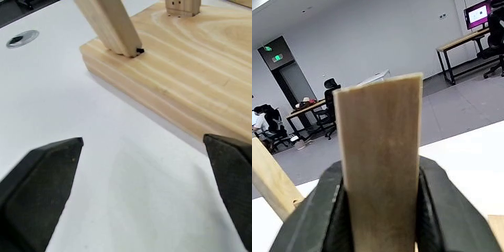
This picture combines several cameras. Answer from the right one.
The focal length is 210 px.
Input: distance from camera to the leg located at (378,128), in centimetres? Round it.
Output: around 6 cm
Input: Please compute the straight-line distance between the surface at (338,222) and the leg located at (378,128). (in centimetres) Round it.
Output: around 3 cm
Input: Can you tell how far the surface at (338,222) is from the camera, in centimetres? Round it.
Output: around 6 cm
Input: Is the surface at (495,126) set back farther from the camera than the surface at (352,192)? (Y/N)
Output: Y
Input: How far into the scene is the surface at (405,162), counting from the camera, in centimetres? Round it.
Output: around 6 cm
Input: Which is further off, the surface at (373,217) or the surface at (448,140)?
Output: the surface at (448,140)
Input: The surface at (286,186) to the surface at (373,217), how far, in centimetres? Round it.
Output: around 25 cm
Input: 38 cm — is the surface at (286,186) closer than that to the camera? (Y/N)
Output: Y
